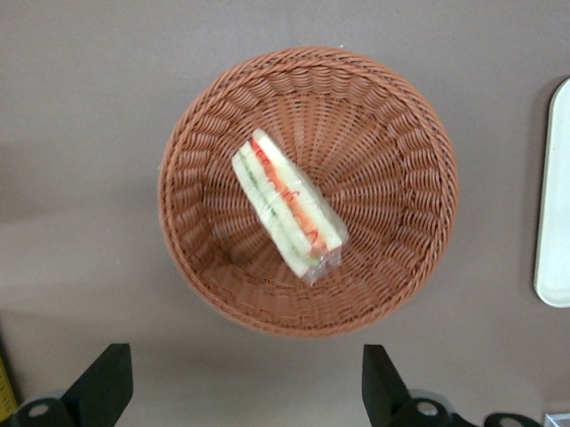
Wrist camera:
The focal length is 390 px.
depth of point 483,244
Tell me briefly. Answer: Depth: 45.7 centimeters.
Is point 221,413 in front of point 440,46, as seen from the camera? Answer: no
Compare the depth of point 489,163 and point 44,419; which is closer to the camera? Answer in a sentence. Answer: Point 44,419 is in front.
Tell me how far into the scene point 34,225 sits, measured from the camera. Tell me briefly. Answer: Depth: 44.6 centimeters.
